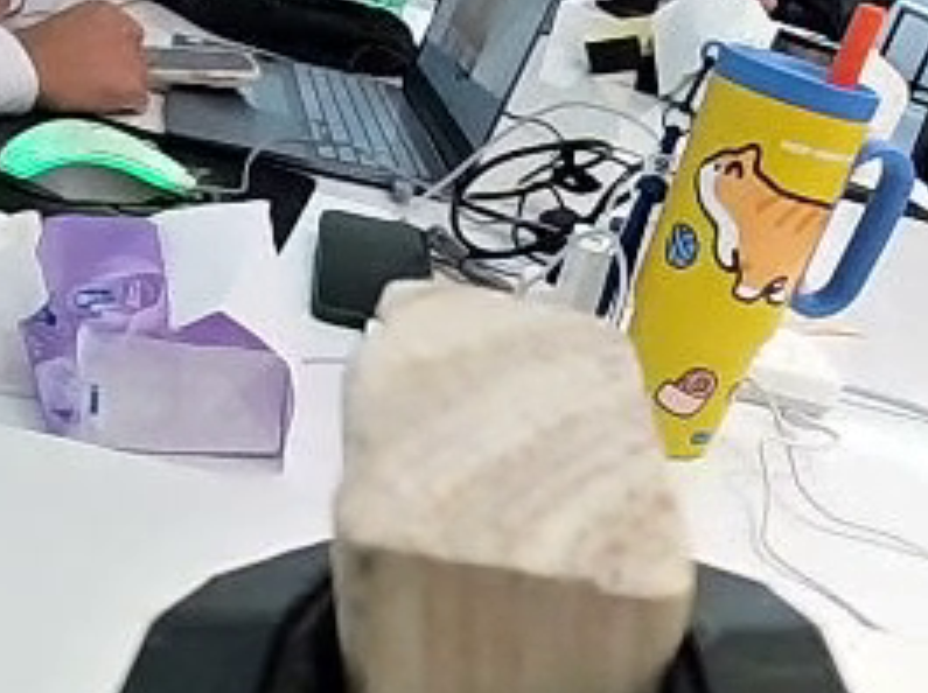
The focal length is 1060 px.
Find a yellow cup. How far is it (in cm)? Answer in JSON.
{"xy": [779, 138], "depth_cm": 51.7}
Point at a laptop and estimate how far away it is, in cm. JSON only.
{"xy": [351, 127], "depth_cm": 99.6}
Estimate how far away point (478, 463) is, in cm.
7.6
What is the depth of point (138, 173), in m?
0.723
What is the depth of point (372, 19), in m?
1.199
